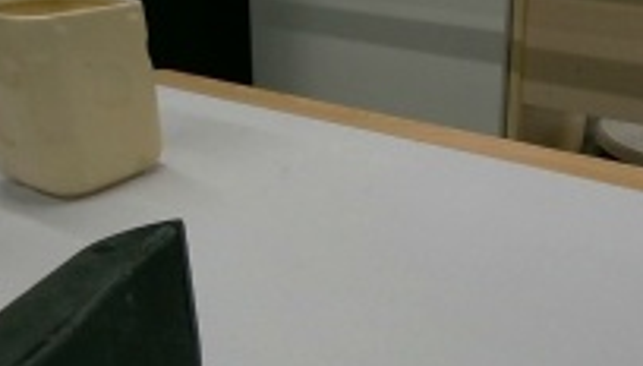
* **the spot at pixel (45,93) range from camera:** 42 centimeters
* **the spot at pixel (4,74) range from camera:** 42 centimeters
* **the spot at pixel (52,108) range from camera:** 42 centimeters
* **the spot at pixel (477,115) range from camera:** 163 centimeters
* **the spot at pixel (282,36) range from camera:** 190 centimeters
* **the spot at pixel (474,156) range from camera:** 48 centimeters
